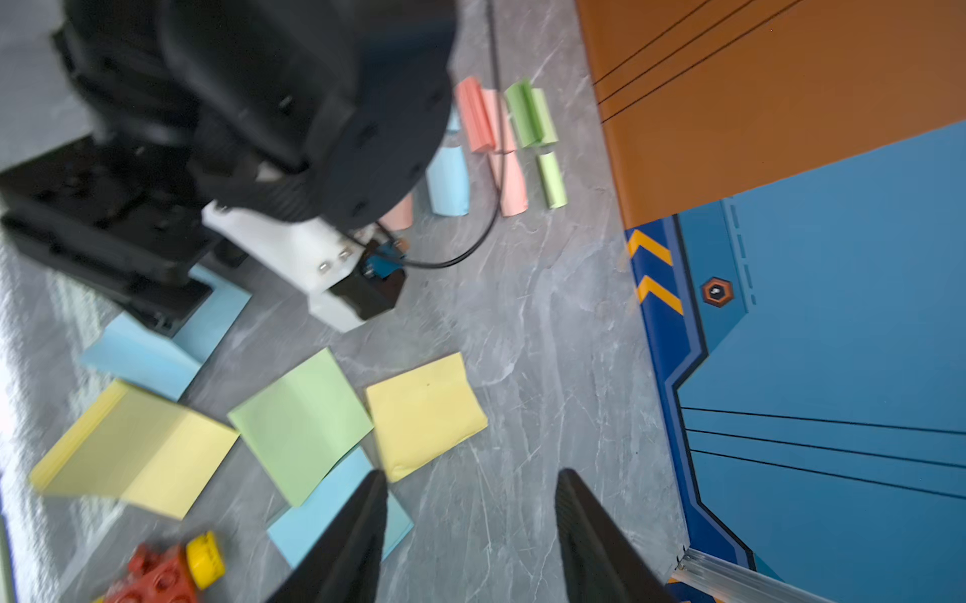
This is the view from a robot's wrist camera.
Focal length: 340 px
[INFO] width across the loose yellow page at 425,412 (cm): 10.5
